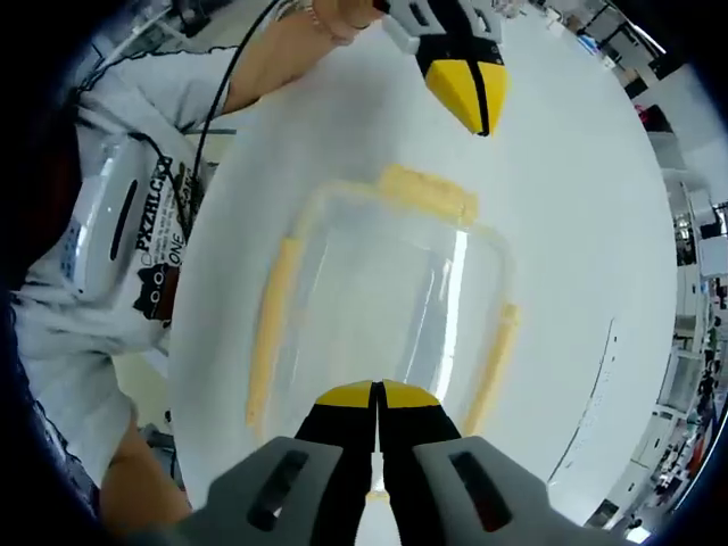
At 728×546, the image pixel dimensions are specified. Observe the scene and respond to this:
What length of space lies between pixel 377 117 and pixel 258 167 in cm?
13.0

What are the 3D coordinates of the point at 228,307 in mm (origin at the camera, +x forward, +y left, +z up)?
(187, 134, -27)

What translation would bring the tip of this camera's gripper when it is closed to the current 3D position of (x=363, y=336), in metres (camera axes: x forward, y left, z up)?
(0.069, 0.022, 0.006)

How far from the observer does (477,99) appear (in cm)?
9.3

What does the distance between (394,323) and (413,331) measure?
18 millimetres

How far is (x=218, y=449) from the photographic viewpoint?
0.17 metres

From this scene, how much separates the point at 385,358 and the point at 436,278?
8.3cm

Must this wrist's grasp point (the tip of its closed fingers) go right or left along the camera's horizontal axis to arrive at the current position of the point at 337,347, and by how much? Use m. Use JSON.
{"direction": "left", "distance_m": 0.044}

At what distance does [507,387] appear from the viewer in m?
0.21

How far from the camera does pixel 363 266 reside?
19.9 centimetres

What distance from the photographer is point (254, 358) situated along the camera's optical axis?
0.19m

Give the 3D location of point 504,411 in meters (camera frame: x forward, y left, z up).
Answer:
(0.205, -0.141, -0.146)

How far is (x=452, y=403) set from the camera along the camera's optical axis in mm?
200

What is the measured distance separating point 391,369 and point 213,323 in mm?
170

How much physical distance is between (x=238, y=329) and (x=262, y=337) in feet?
0.08

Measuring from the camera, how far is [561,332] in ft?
0.71

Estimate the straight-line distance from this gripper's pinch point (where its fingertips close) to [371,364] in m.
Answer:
0.07

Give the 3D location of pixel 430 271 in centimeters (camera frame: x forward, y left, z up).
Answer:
(20.5, -4.7, 0.5)

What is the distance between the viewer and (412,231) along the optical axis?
0.20 metres

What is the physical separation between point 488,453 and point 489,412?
0.661 feet

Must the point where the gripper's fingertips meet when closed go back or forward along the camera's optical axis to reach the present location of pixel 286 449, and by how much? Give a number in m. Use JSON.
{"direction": "back", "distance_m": 0.078}

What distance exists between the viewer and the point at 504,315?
209 millimetres
